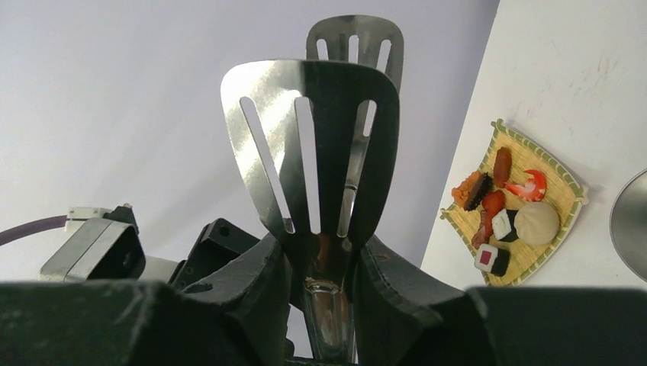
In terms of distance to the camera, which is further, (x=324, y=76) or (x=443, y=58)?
(x=443, y=58)

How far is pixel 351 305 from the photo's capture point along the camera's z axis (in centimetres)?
12.0

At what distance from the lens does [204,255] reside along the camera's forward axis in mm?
221

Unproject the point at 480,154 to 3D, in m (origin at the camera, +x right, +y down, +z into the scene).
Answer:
(0.296, -0.060, 0.621)

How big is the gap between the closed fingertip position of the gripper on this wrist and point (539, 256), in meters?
0.429

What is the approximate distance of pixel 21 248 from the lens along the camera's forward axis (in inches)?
25.49

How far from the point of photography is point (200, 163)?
66.6 centimetres

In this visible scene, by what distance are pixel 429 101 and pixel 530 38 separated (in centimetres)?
20.8

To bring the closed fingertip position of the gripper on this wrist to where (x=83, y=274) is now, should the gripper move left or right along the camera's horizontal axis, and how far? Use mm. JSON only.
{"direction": "left", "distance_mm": 112}

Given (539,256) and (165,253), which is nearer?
(539,256)

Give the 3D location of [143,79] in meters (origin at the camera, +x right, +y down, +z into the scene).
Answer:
(-0.336, -0.198, 0.608)

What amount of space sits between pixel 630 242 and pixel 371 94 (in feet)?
1.201

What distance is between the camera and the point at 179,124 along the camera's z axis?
64.0 centimetres

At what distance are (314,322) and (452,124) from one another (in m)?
0.690

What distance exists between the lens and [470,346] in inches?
1.30

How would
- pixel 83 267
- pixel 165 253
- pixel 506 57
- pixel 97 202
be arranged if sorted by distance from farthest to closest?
pixel 165 253
pixel 97 202
pixel 506 57
pixel 83 267

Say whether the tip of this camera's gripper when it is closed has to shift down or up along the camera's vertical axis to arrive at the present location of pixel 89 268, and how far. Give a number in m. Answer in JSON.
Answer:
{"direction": "down", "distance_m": 0.022}

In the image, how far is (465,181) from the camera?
595 mm

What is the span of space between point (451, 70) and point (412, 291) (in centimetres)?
72.3

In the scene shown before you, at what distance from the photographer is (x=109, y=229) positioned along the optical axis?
0.176 meters

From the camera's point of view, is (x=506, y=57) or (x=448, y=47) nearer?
(x=506, y=57)

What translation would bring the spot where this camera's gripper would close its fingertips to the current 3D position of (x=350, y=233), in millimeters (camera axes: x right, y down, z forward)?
(10, -3, -44)

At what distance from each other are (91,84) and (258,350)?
705mm

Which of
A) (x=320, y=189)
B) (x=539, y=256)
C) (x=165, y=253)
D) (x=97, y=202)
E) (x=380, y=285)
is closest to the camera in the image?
(x=380, y=285)

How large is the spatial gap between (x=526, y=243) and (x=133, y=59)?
726 millimetres

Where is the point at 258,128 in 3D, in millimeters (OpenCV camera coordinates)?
(-19, -17, 95)

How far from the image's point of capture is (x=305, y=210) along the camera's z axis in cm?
10.2
